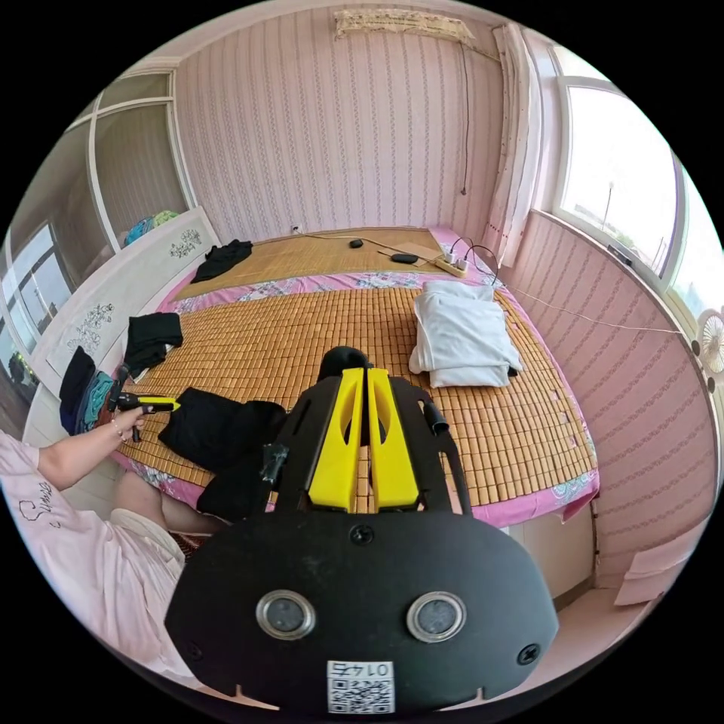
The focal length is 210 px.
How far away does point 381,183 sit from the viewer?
3.720 feet

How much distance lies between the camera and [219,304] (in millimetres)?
849

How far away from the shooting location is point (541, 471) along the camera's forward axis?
34.4 cm

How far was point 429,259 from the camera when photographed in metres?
0.964

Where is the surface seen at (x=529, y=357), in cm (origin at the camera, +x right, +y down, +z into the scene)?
(52.1, -3.7, 55.0)

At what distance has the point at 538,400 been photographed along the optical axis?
17.97 inches

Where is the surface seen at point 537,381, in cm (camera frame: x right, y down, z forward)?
(50.2, 3.8, 49.2)

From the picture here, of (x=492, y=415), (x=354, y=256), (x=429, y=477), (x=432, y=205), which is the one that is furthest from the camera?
(x=432, y=205)

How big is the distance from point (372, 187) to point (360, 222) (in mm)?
278

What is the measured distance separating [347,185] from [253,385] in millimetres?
1450

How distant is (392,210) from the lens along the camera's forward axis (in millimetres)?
1281

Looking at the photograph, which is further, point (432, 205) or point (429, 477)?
point (432, 205)

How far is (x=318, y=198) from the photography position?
120.9 centimetres

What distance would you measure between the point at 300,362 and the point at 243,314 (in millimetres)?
412

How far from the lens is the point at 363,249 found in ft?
3.559

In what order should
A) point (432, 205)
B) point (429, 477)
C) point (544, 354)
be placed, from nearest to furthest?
point (429, 477)
point (544, 354)
point (432, 205)

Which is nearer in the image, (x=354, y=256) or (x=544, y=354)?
(x=544, y=354)

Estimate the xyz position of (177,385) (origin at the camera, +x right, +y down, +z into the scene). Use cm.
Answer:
(-63.4, 5.7, 55.7)

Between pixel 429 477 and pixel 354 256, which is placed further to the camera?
pixel 354 256

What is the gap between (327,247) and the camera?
3.732 ft

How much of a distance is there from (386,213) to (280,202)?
2.581 ft

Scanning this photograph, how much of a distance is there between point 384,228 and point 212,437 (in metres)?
1.591

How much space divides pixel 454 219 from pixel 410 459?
1866 mm
